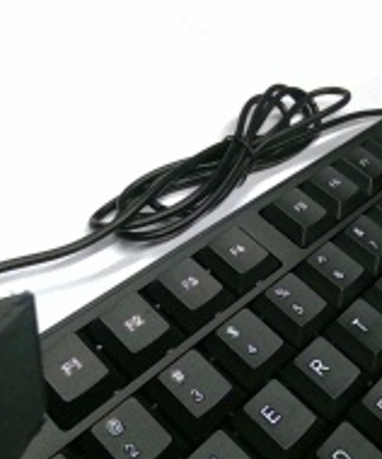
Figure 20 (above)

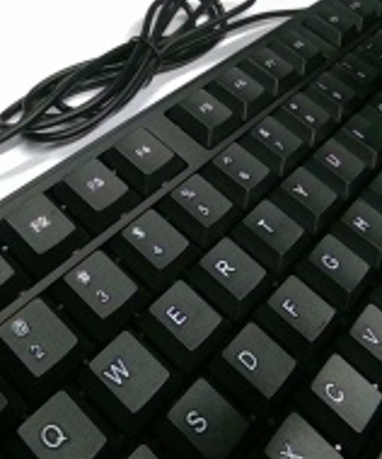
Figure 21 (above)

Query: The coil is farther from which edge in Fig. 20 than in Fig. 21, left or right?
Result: Left.
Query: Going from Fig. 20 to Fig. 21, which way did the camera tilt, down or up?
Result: Down.
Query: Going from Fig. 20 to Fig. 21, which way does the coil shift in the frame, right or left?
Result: Left.
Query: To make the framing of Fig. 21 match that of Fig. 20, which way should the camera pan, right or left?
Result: Left.
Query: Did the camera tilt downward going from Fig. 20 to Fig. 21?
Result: Yes.
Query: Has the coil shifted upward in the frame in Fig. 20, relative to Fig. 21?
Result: No.
